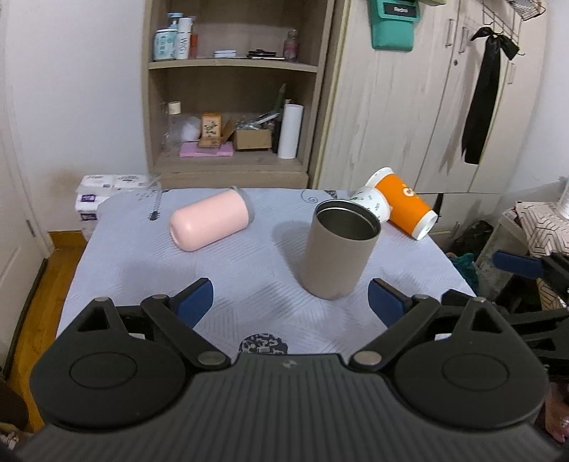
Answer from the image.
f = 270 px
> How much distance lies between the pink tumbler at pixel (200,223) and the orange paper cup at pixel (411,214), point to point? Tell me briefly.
Around 35.3 centimetres.
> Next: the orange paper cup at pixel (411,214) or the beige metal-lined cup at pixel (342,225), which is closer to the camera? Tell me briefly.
I'd say the beige metal-lined cup.
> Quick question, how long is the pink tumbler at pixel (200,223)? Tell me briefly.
Somewhere around 12.3 centimetres.
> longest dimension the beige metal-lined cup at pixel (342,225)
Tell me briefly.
Estimated 12.4 centimetres.
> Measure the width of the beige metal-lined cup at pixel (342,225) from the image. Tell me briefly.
I'd estimate 7.3 centimetres.
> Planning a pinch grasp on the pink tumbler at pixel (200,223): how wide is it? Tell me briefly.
I'd estimate 6.0 centimetres.
